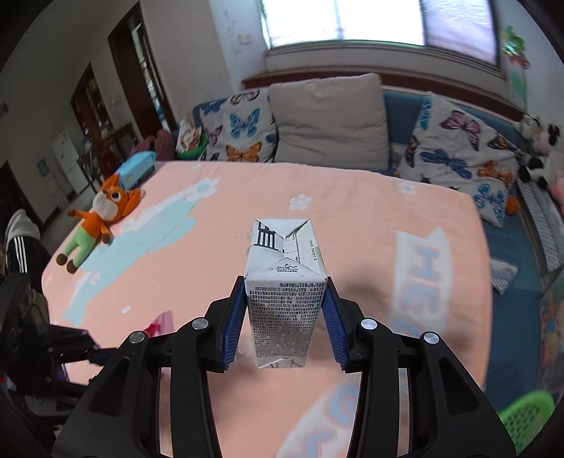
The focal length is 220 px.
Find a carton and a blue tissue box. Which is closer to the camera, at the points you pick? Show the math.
Carton: at (282, 317), depth ≈ 11.8 cm
Blue tissue box: at (136, 173), depth ≈ 58.5 cm
Compare the depths: 11.8 < 58.5
Closer to the camera: carton
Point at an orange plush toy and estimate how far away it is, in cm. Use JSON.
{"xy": [102, 218], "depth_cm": 45.3}
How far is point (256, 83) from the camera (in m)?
1.353
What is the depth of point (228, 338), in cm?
7.4
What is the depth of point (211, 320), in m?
0.083
